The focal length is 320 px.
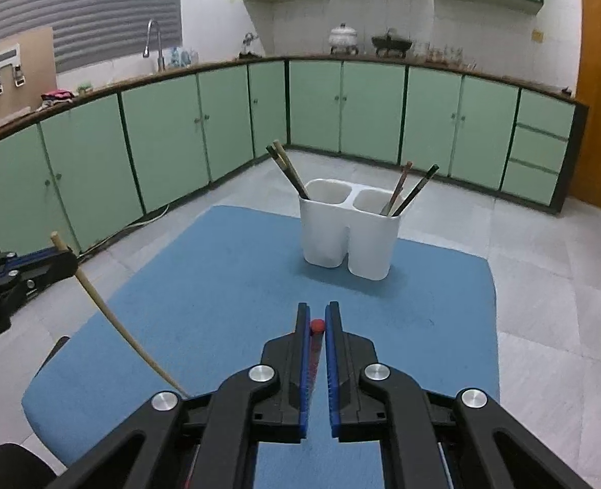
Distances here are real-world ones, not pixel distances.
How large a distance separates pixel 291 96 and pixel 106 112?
1.485 m

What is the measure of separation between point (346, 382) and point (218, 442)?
39 mm

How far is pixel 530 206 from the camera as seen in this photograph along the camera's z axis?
166.1cm

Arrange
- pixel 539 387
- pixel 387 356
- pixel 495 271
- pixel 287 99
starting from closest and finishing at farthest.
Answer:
pixel 387 356, pixel 539 387, pixel 495 271, pixel 287 99

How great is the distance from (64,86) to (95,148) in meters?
0.660

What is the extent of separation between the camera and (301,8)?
229.3 cm

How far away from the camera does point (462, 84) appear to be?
1544 millimetres

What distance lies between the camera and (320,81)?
6.802 feet

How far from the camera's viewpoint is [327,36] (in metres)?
2.328

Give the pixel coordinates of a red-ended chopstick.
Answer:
(316, 326)

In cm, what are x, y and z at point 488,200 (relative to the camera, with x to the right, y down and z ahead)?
(120.6, -27.4, 175.0)

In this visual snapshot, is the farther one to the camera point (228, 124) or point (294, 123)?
point (294, 123)

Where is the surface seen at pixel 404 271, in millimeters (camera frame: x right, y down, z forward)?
(169, 45, 492)

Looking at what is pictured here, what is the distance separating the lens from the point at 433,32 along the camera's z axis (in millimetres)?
1843

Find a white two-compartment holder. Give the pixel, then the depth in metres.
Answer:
(349, 235), 0.462 metres

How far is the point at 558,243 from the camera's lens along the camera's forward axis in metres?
1.334

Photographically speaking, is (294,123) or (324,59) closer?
(324,59)

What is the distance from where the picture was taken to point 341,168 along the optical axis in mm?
2173

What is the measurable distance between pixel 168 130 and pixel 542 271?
2.058 meters
